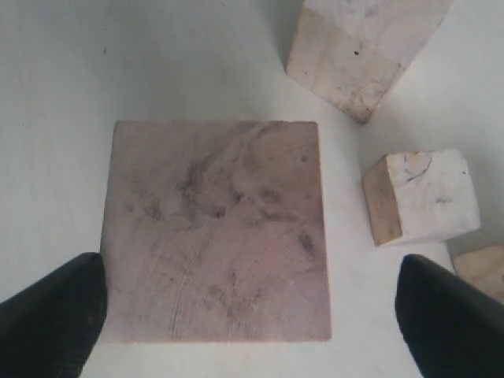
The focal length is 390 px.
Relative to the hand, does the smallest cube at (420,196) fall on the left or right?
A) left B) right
B) right
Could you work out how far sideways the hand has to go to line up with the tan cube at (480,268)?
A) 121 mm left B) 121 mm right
B) 121 mm right
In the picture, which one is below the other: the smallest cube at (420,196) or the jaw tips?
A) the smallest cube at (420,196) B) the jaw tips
B) the jaw tips
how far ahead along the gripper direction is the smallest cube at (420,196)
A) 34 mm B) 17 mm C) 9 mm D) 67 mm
D) 67 mm
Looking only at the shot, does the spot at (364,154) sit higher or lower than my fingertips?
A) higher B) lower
A) higher
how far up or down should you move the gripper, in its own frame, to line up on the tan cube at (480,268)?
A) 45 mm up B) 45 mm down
B) 45 mm down
